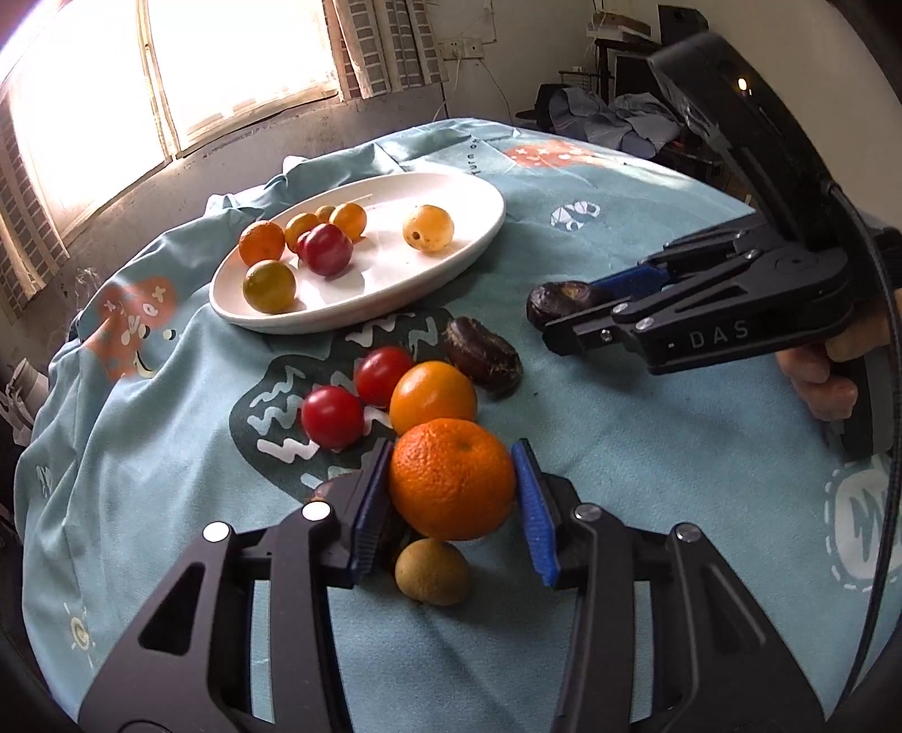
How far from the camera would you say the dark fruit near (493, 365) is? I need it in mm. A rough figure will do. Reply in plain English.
Judging by eye, the dark fruit near (493, 365) is 151 millimetres from the camera.
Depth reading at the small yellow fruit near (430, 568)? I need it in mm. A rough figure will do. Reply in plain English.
The camera is separated from the small yellow fruit near (430, 568) by 101 millimetres.
